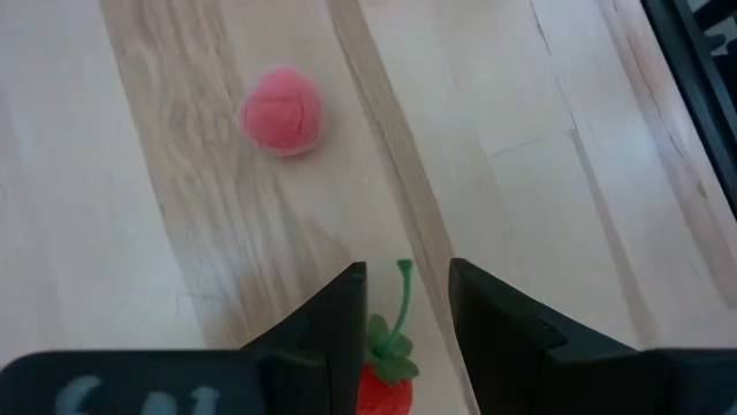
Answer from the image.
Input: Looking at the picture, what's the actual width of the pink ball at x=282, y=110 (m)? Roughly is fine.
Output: Approx. 0.03m.
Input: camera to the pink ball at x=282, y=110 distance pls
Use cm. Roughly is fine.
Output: Approx. 13cm.
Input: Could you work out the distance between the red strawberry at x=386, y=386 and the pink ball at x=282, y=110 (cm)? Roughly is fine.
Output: Approx. 11cm.
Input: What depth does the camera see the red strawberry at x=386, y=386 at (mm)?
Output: Approx. 136mm.
